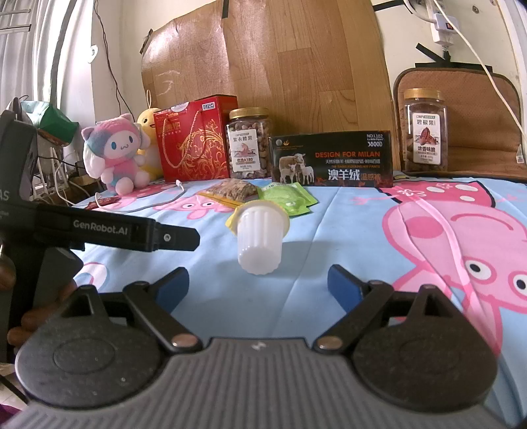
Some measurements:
1. Does the white cup measure more than 80 mm in width?
Options: No | Yes
No
2. Okay, so there's the white cup. Is the green pouch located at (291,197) farther from the camera than that, or closer?
Options: farther | closer
farther
